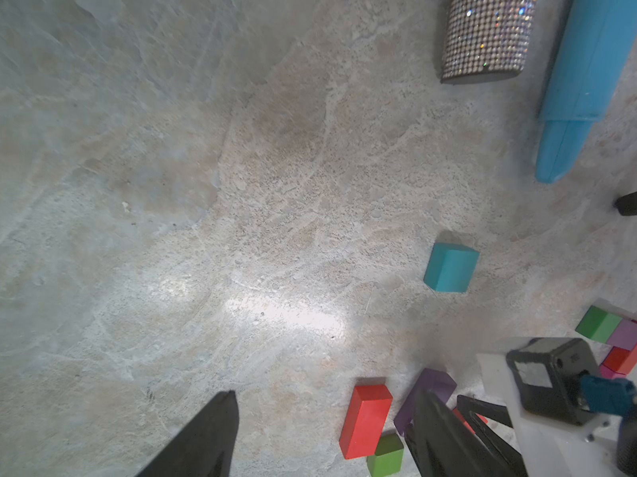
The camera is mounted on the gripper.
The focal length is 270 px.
[request] Say which of the teal block near <453, 260> and the purple block near <628, 333> is closer to the gripper's fingertips.
[reply] the teal block
[request] Horizontally speaking, is the green square near <598, 323> right of the tool tip?
[reply] yep
[request] Along the approach vector, what's the offset from the TCP to the green square near <598, 323>?
[reply] 14.2 cm
